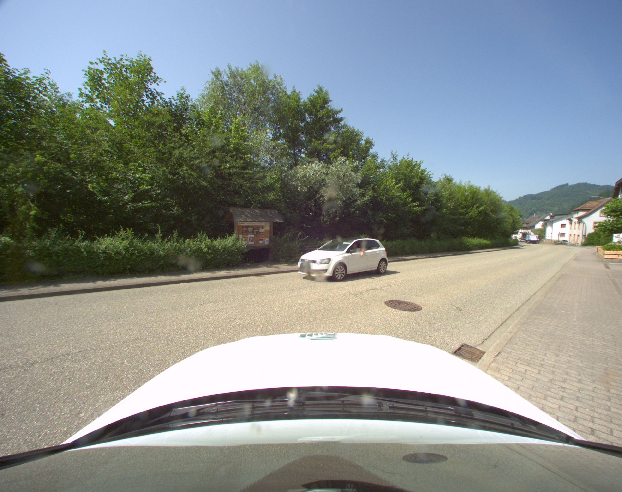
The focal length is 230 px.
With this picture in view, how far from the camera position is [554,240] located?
77905 millimetres

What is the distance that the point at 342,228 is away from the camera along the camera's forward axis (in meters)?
21.8

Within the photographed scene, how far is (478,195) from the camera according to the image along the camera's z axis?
3463cm

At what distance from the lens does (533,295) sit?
6.84 metres

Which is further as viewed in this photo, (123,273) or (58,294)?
(123,273)

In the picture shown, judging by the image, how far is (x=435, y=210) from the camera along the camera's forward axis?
2196 cm

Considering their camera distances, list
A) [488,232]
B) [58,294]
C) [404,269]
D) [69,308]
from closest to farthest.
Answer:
[69,308]
[58,294]
[404,269]
[488,232]

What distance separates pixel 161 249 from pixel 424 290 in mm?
8725

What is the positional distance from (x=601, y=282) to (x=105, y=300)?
50.5 ft

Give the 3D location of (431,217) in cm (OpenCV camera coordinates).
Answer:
(1130, -260, 2267)

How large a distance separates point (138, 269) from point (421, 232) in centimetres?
2517

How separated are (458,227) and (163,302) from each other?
37870mm

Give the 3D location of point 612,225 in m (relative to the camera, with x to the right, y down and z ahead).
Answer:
(31.89, -2.06, 25.01)

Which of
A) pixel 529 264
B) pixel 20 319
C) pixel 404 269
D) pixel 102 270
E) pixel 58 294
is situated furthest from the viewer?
pixel 529 264

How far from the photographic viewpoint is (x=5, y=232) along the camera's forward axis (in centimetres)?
709

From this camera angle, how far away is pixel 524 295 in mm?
6721

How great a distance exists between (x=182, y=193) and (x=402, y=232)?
16402 mm

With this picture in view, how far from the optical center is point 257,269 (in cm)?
940

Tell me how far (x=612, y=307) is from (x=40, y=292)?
513 inches

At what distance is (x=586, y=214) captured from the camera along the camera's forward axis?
189 ft

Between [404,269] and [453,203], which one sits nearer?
[404,269]

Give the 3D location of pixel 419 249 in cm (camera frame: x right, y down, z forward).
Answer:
(884, 41, 1984)

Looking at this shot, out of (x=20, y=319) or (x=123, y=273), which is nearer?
(x=20, y=319)
